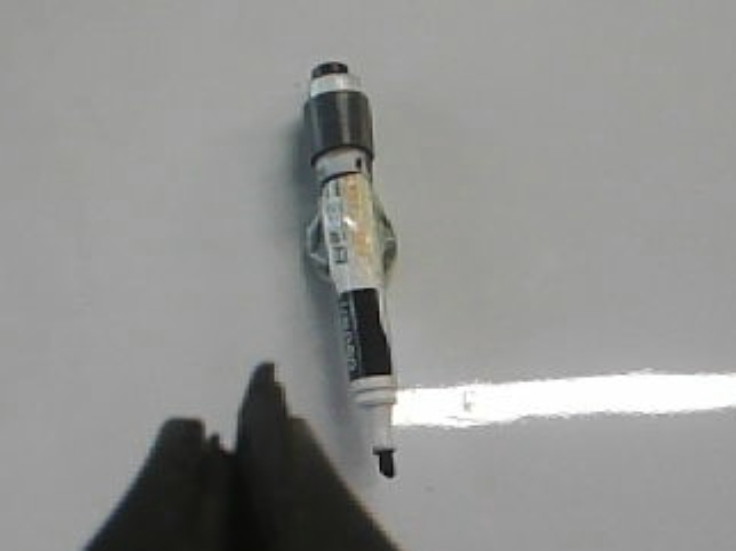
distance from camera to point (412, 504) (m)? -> 0.373 metres
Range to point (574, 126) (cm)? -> 40.2 centimetres
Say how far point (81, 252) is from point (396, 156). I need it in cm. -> 11.5 centimetres
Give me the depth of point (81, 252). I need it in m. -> 0.381 metres
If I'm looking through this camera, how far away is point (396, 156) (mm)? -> 396 millimetres
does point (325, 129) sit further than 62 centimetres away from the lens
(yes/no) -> no
